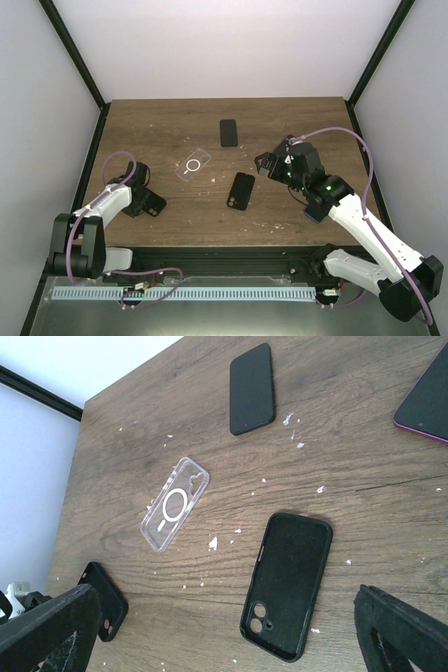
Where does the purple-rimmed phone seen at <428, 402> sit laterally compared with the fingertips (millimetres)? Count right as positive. 197
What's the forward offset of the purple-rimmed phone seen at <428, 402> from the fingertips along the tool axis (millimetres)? 213
